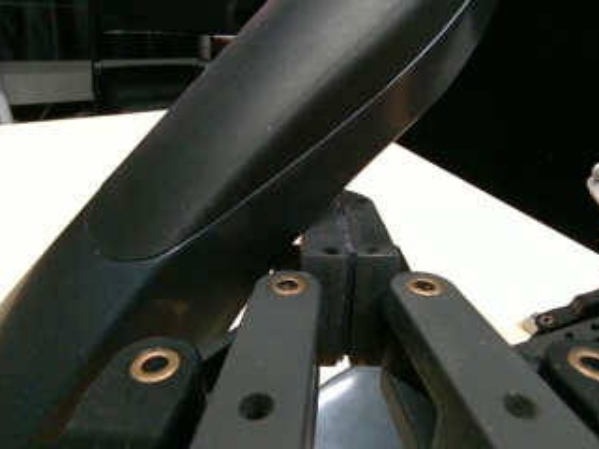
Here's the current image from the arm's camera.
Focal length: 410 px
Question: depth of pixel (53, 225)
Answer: Around 0.308 metres.

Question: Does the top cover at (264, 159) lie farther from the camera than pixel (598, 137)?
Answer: No.

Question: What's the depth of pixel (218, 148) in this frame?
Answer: Around 0.081 metres.

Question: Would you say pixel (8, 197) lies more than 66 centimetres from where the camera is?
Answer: No.

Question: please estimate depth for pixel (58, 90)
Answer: Around 1.572 metres.

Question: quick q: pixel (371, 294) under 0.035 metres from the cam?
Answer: No.

